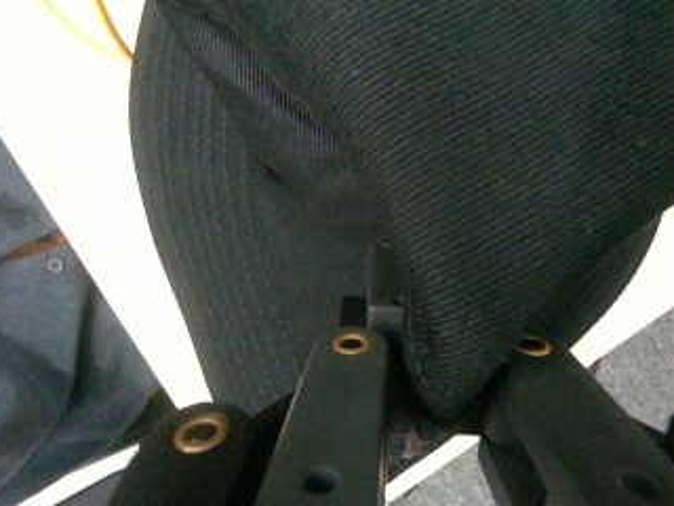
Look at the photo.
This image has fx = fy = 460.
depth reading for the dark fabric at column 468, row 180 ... 6.9 cm.
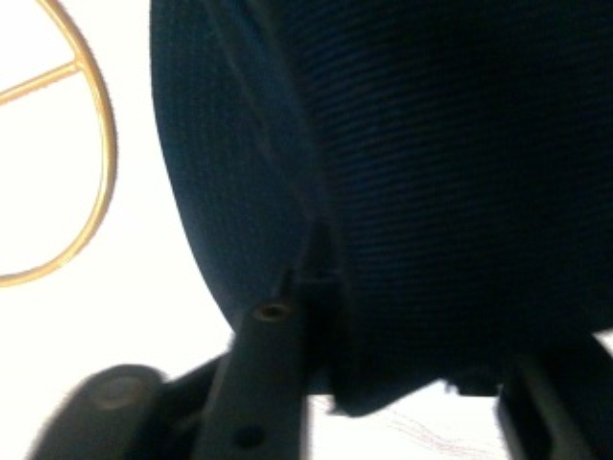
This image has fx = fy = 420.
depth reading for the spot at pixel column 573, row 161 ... 6.2 cm.
